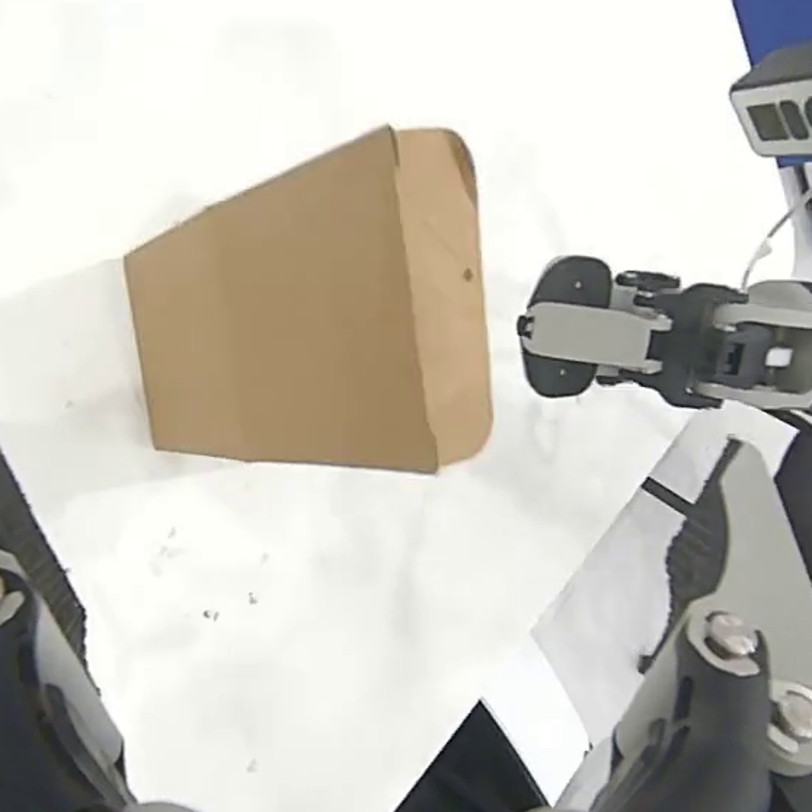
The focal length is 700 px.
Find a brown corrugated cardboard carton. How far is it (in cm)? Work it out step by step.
Location: (315, 316)
Edges: (296, 168), (316, 461)
Span in the image = sqrt((316 - 296)^2 + (461 - 168)^2) = 294 px
True span ≈ 7.9 cm
Depth = focal length * true span / span in the image = 700 * 7.9 / 294 = 18.8 cm
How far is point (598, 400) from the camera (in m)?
0.466
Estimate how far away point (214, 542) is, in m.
0.302
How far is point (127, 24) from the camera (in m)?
0.276
